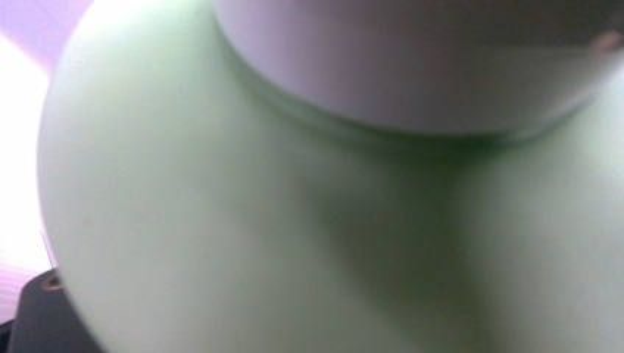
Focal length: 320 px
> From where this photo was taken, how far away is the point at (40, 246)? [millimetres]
212 millimeters
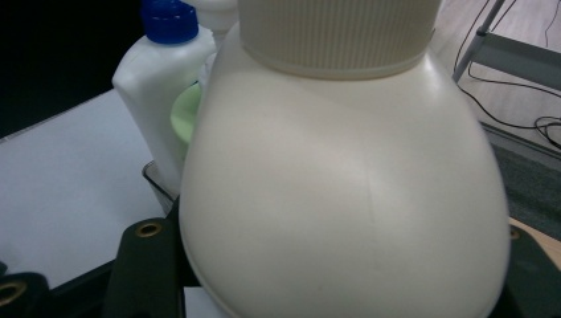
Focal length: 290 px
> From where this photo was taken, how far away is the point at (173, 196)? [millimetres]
289 millimeters
